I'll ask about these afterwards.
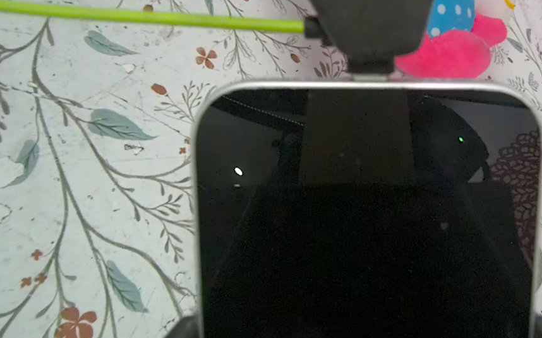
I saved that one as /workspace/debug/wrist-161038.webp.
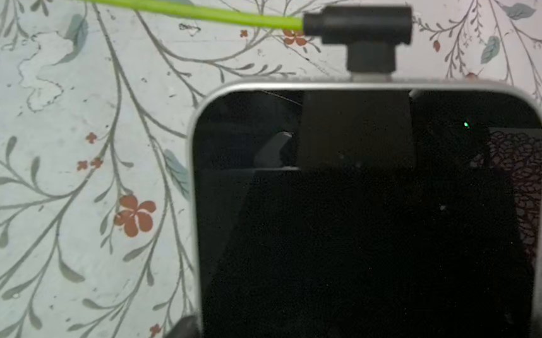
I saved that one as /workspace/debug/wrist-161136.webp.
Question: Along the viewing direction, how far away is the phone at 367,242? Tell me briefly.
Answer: The range from the camera to the phone at 367,242 is 0.096 meters.

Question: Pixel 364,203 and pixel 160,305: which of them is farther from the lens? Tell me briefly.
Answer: In this photo, of pixel 364,203 and pixel 160,305, the more distant one is pixel 160,305.

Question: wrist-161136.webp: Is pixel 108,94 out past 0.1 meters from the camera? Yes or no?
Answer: yes

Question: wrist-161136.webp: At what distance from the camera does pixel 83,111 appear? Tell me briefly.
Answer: Measured from the camera, pixel 83,111 is 0.196 meters away.

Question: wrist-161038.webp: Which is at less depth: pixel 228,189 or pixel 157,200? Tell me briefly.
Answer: From the camera's viewpoint, the closer of pixel 228,189 and pixel 157,200 is pixel 228,189.

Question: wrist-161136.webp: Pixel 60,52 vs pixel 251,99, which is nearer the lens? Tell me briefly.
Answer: Between pixel 60,52 and pixel 251,99, the lens is nearest to pixel 251,99.

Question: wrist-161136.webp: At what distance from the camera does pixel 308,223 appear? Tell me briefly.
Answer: Pixel 308,223 appears at a camera distance of 0.097 meters.

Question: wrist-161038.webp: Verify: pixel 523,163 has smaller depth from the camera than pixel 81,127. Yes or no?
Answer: yes

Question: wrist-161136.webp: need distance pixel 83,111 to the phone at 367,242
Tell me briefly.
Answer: The 3D distance between pixel 83,111 and the phone at 367,242 comes to 0.145 meters.

